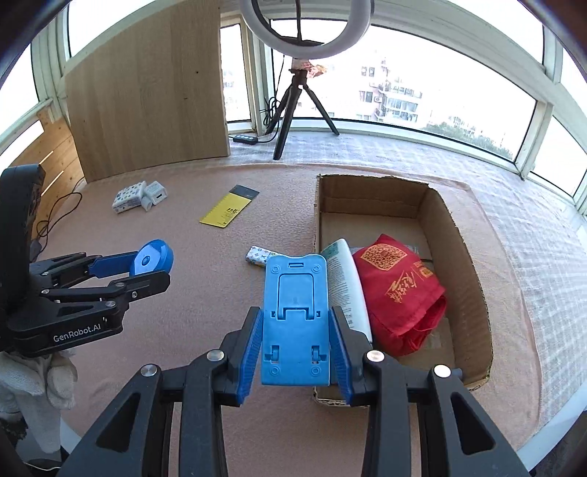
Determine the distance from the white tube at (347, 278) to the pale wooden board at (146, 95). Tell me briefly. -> Just about 56.4 cm.
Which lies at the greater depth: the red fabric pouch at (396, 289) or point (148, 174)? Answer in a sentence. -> Point (148, 174) sits farther back.
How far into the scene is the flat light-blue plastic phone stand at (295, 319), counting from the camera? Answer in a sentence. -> Its depth is about 12.1 cm.
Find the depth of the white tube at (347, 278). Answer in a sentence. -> Its depth is about 20.4 cm.
